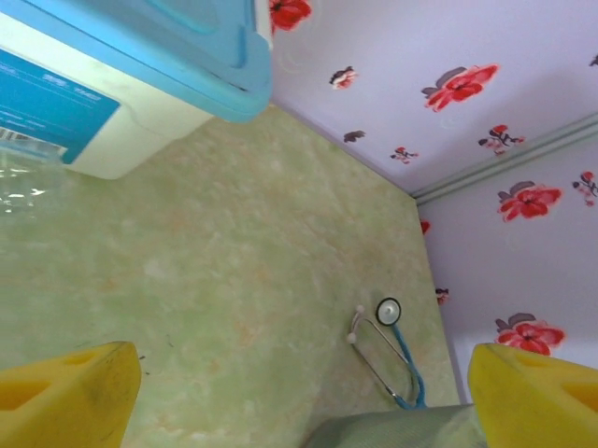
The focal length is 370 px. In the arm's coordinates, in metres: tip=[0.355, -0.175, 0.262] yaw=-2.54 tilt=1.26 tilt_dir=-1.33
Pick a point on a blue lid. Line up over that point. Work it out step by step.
Blue lid: pixel (200, 50)
Spot straight below the gripper: (25, 410)
Error right in the picture ~ -0.026 m (measured in the arm's xy plane; from this camera angle, the point appears right of the landing spot)
Error up in the picture ~ 0.166 m
Picture right, in the arm's axes = (cos(yaw), sin(yaw)) = (cos(-2.54), sin(-2.54)) = (-0.824, -0.566)
Picture up, in the arm's axes = (-sin(yaw), cos(yaw)) = (0.566, -0.824)
Move = error right * picture right + error up * picture up = -0.026 * (-0.824, -0.566) + 0.166 * (0.566, -0.824) = (0.115, -0.122) m
Target = tip + move = (0.355, -0.175) + (0.115, -0.122) = (0.470, -0.297) m
Distance to move = sqrt(0.115**2 + (-0.122)**2) = 0.168 m
Lined up before the move (within 0.02 m)? 0.168 >= 0.02, so no
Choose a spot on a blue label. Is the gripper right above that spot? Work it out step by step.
Blue label: pixel (44, 106)
Spot straight below the gripper: (25, 410)
Error right in the picture ~ -0.073 m (measured in the arm's xy plane; from this camera angle, the point appears right of the landing spot)
Error up in the picture ~ 0.157 m
Picture right, in the arm's axes = (cos(yaw), sin(yaw)) = (cos(-2.54), sin(-2.54)) = (-0.824, -0.566)
Picture up, in the arm's axes = (-sin(yaw), cos(yaw)) = (0.566, -0.824)
Move = error right * picture right + error up * picture up = -0.073 * (-0.824, -0.566) + 0.157 * (0.566, -0.824) = (0.149, -0.088) m
Target = tip + move = (0.355, -0.175) + (0.149, -0.088) = (0.504, -0.263) m
Distance to move = sqrt(0.149**2 + (-0.088)**2) = 0.173 m
Lined up (within 0.02 m)? 0.173 >= 0.02, so no
